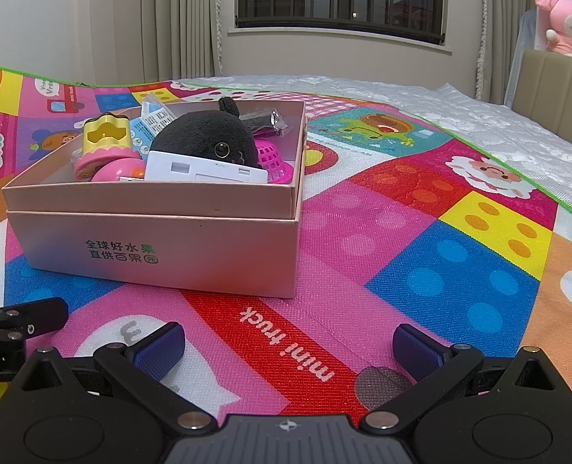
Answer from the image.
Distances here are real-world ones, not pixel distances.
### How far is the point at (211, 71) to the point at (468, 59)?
About 1709mm apart.

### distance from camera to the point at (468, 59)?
1670mm or so.

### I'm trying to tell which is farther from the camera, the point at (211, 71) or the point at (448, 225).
That's the point at (211, 71).

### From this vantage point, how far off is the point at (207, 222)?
Roughly 142mm.

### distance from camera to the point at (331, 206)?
Close to 244mm.

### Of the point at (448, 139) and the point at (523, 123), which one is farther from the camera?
The point at (523, 123) is deeper.

